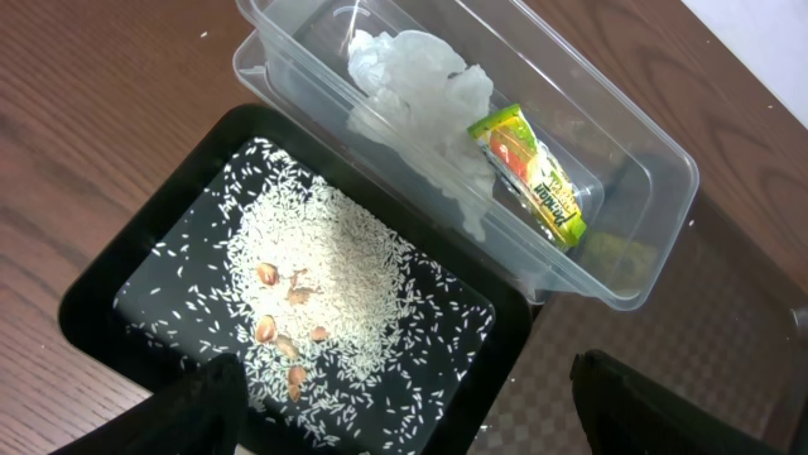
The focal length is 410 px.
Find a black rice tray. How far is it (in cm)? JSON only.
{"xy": [392, 333], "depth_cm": 32.3}
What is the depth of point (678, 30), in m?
0.467
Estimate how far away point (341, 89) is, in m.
0.241
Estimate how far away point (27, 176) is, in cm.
27.3
